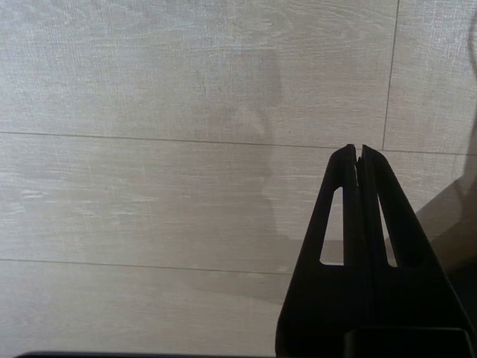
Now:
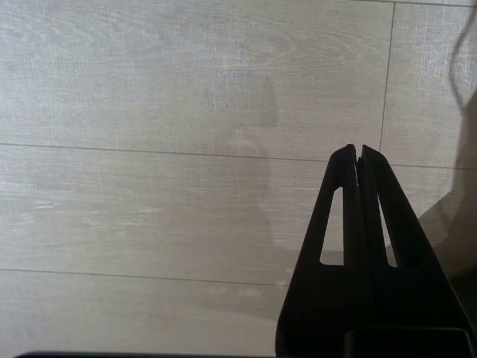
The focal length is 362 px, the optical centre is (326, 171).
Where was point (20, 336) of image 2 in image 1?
[20, 323]
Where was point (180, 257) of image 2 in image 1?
[177, 246]
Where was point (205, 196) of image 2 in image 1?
[200, 184]
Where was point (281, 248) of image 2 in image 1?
[281, 237]
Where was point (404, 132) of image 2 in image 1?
[410, 116]
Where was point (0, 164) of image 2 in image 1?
out of view
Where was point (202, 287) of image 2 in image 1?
[201, 275]
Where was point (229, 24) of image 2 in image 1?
out of view
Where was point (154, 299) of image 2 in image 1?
[152, 288]
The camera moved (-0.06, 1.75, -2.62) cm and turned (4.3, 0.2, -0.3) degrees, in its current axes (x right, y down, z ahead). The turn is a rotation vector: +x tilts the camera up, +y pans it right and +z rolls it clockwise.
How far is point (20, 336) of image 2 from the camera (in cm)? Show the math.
Match in image 1: (20, 323)
Lens distortion: too large to triangulate
Depth by eye ≈ 58.6 cm
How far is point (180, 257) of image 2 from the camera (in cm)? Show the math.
Match in image 1: (177, 246)
Lens distortion: small
Without the rotation = (177, 246) rotated by (-4.3, -0.2, 0.3) degrees = (172, 274)
Disparity in y = 274 − 257 = 17 px
Pixels from centre = 274 − 171 = 103 px
Depth = (focal length × move down − pixels from centre × move ahead) ÷ disparity = (362 × 1.75 − 103 × (-2.62)) ÷ 17 = (633.5 − (-269.86)) ÷ 17 = 903.36 ÷ 17 = 53.1 cm
